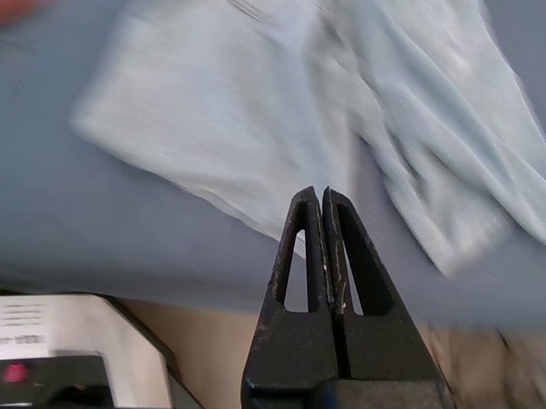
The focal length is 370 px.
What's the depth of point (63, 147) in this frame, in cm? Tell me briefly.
Measured from the camera, point (63, 147) is 31.6 cm away.

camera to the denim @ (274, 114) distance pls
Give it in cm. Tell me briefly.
The denim @ (274, 114) appears at a camera distance of 32.1 cm.

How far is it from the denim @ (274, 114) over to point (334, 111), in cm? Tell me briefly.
Measured point to point, the denim @ (274, 114) and point (334, 111) are 5.5 cm apart.

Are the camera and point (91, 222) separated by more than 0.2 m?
yes

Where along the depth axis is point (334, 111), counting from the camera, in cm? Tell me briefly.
From the lens, point (334, 111) is about 32.7 cm away.

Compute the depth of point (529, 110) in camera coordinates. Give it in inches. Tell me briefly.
Point (529, 110) lies at roughly 13.6 in from the camera.

